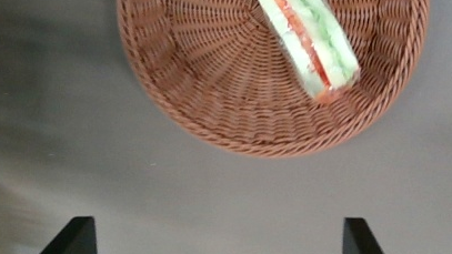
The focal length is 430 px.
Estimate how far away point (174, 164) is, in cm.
53.5
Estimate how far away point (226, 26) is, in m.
0.452
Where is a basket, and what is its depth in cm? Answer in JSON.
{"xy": [176, 14], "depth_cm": 45.8}
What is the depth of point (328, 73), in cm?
34.7
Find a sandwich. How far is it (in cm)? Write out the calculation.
Pixel: (302, 21)
Edge pixels: (279, 36), (329, 10)
Apparent span = sqrt((329 - 279)^2 + (36 - 10)^2) = 56 px
True span: about 4.8 cm
Distance = focal length * true span / apparent span = 430 * 4.8 / 56 = 36.9 cm
